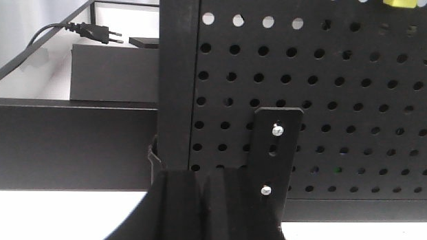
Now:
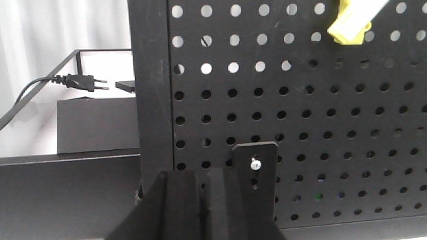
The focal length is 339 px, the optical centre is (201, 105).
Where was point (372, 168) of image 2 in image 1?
[398, 146]
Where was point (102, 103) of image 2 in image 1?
[119, 52]
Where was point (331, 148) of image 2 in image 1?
[359, 120]
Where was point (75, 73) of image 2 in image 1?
[89, 23]
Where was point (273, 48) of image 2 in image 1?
[315, 4]
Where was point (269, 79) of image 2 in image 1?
[305, 39]
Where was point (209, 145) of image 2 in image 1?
[231, 105]
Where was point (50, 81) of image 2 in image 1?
[63, 28]
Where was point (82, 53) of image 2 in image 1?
[96, 4]
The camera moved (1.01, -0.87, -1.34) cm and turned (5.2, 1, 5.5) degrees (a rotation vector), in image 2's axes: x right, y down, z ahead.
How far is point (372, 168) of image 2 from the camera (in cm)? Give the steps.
In image 1: (398, 146)
Lens distortion: small
With the camera's turn undone = (398, 146) rotated by (-5.2, -1, -5.5) degrees = (397, 158)
Shift in x = 397 - 372 = 25 px
Pixels from centre = 397 - 201 = 196 px
Depth = (focal length × move right - pixels from centre × move ahead) / shift = (339 × 1.01 - 196 × (-1.34)) / 25 = (342.39 - (-262.64)) / 25 = 605.03 / 25 = 24.2 cm
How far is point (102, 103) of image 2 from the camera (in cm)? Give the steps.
In image 1: (119, 52)
Lens distortion: small
With the camera's turn undone = (119, 52) rotated by (-5.2, -1, -5.5) degrees = (110, 91)
Shift in y = 91 - 103 = -12 px
Pixels from centre = 91 - 105 = -14 px
Depth = (focal length × move down - pixels from centre × move ahead) / shift = (339 × (-0.87) - (-14) × (-1.34)) / (-12) = (-294.93 - 18.76) / (-12) = -313.69 / (-12) = 26.1 cm
